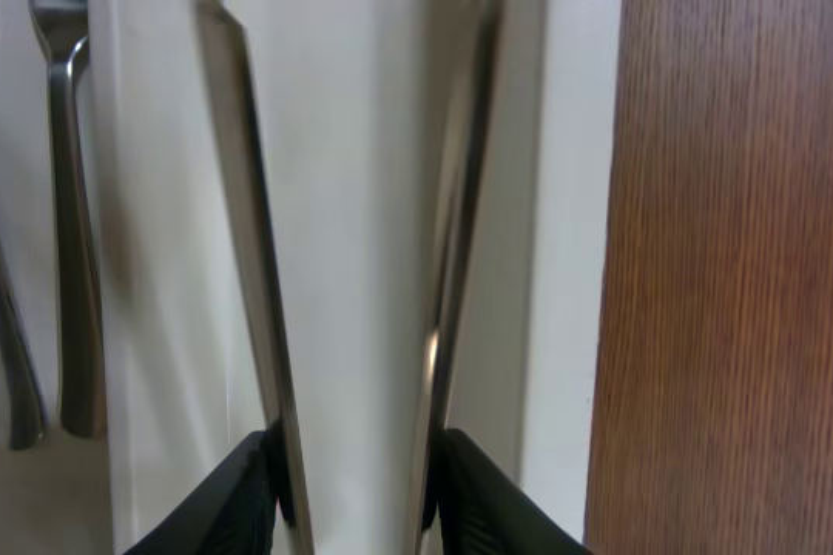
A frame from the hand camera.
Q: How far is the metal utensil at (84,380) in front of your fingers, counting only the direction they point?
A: Around 6.6 cm to go.
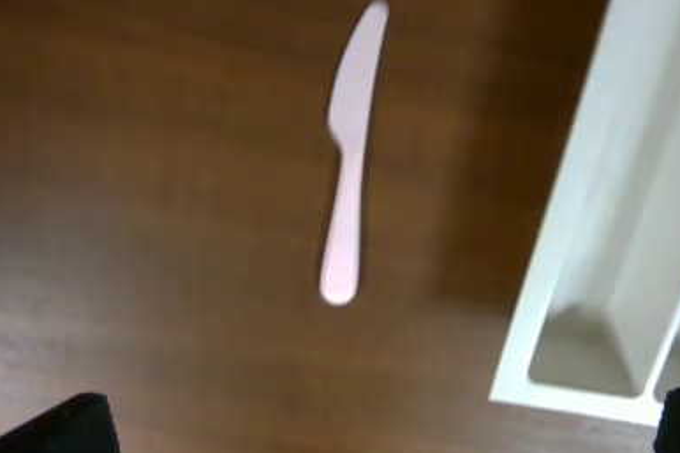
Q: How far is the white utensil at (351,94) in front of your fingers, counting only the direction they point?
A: Around 24.7 cm to go.
